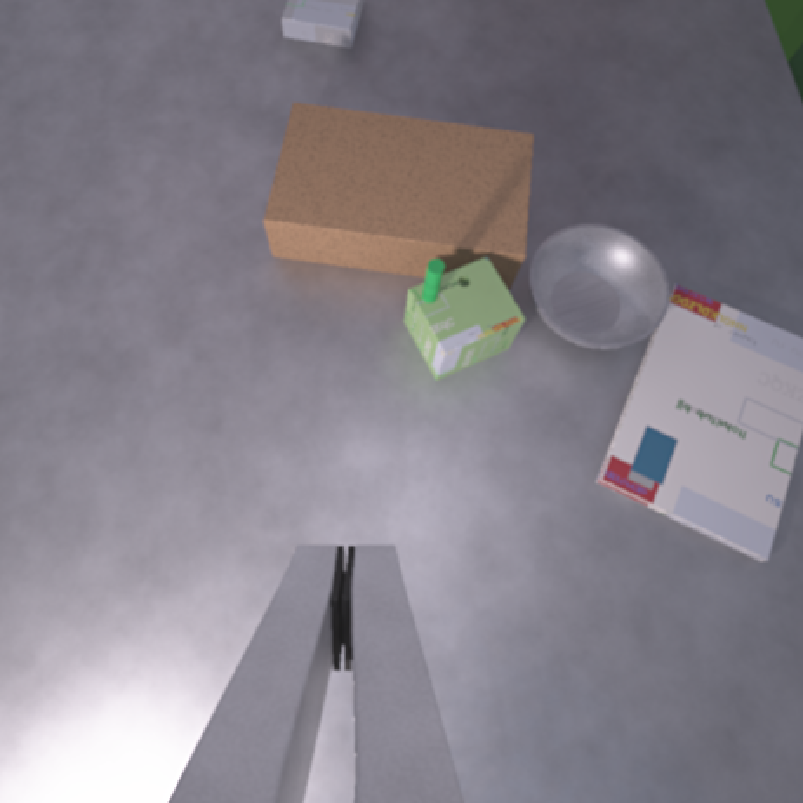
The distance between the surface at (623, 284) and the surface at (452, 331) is 17.8 cm.
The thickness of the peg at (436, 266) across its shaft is 1.2 cm.
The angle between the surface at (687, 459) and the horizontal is 0 degrees.
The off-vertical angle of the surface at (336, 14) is 90 degrees.
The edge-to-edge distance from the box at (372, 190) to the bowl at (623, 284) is 0.8 cm.
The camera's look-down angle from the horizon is 71 degrees.
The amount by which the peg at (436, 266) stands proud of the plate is 4.3 cm.
